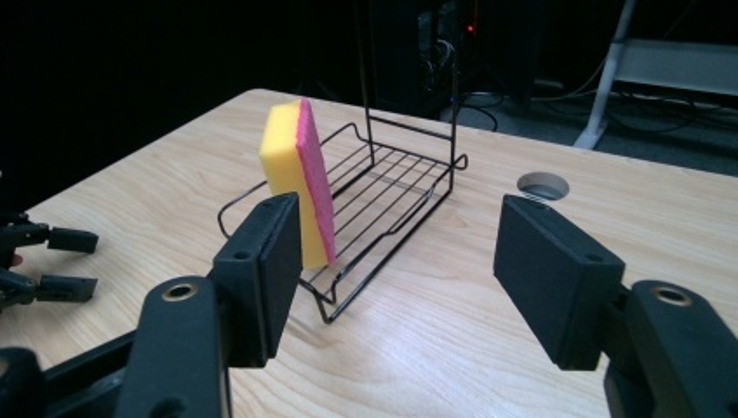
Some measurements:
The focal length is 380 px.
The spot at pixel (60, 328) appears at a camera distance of 33.2 centimeters.
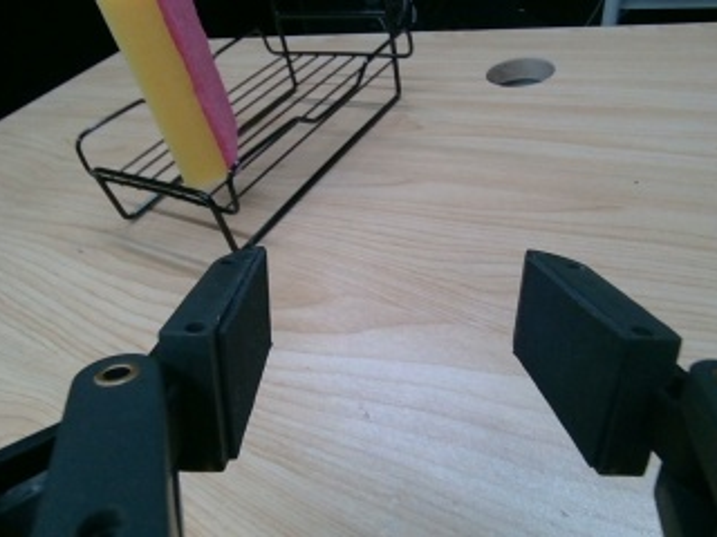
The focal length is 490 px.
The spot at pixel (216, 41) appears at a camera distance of 59.9 centimeters.
